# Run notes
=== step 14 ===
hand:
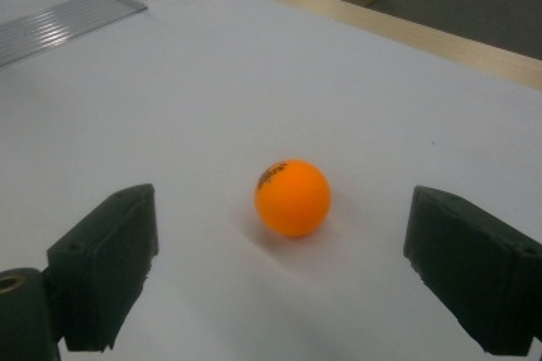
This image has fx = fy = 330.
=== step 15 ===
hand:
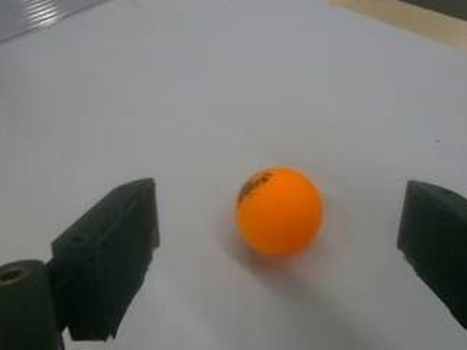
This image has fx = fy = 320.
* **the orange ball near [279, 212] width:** 40 mm.
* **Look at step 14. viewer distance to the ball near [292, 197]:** 161 mm.
